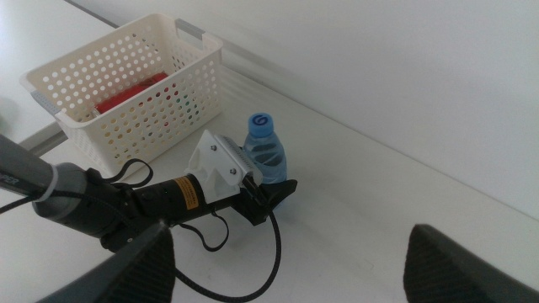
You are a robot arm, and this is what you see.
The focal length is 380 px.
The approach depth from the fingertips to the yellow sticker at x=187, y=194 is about 304 mm.
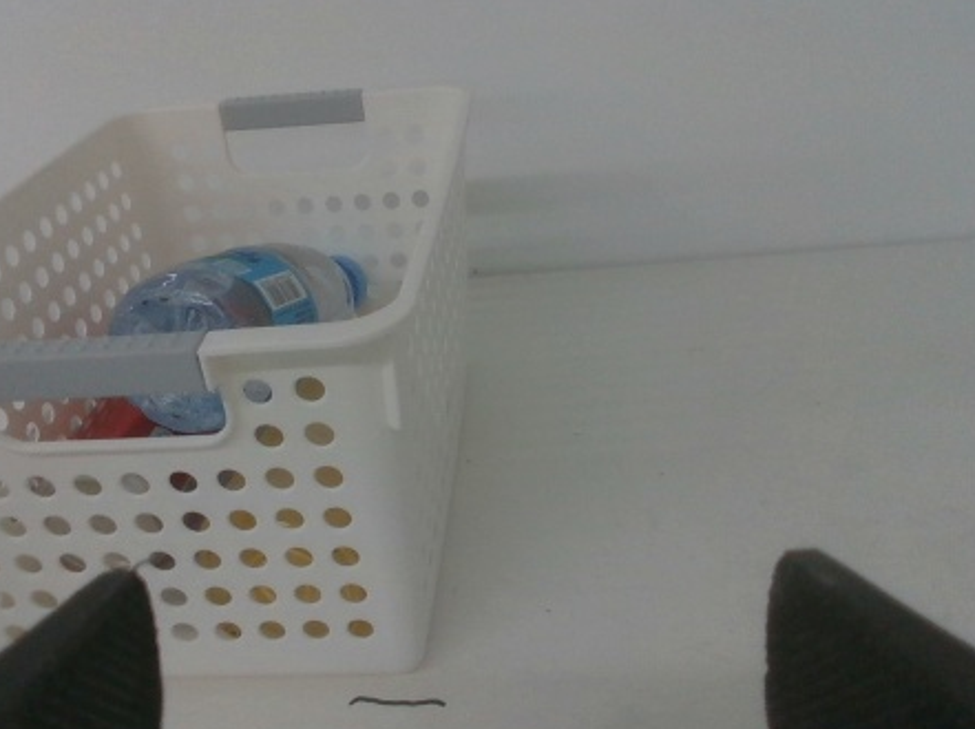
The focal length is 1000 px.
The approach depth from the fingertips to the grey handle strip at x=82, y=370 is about 146 mm.
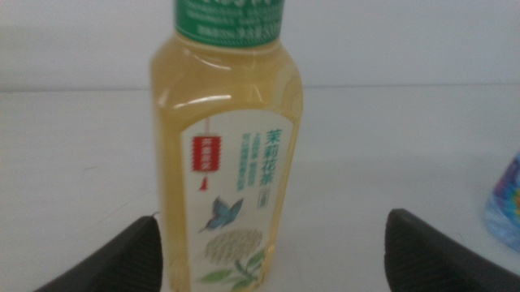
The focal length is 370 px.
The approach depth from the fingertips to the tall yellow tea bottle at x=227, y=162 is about 31 mm.
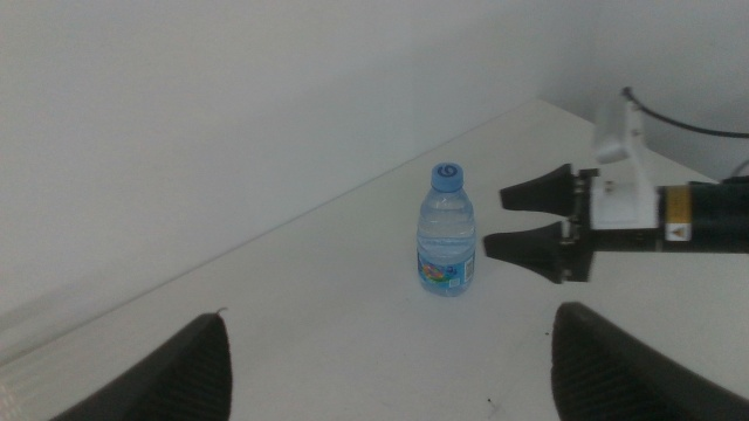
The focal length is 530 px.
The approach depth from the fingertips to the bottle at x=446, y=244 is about 383 mm.
